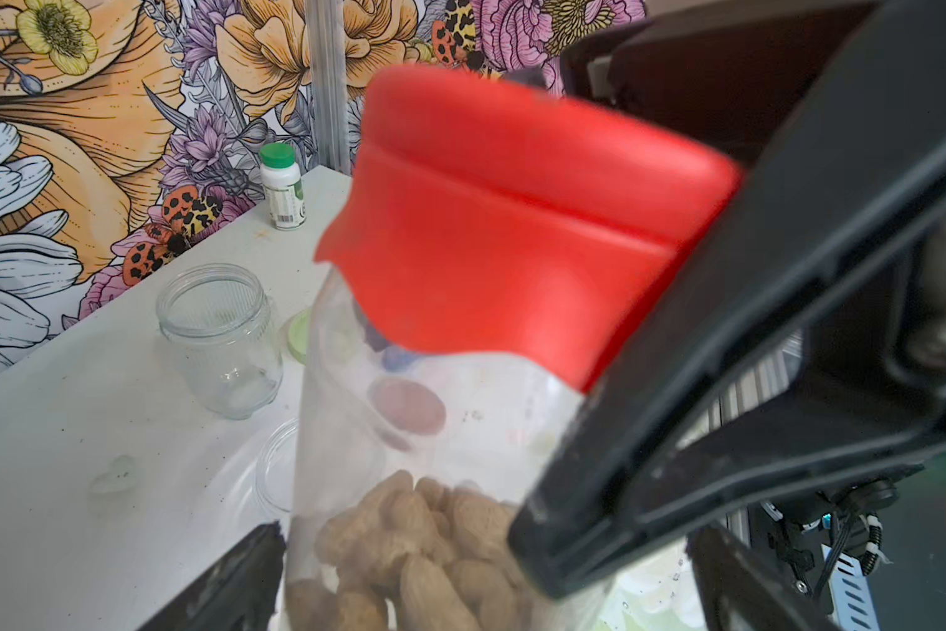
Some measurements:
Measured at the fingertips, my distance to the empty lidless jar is 32 centimetres.
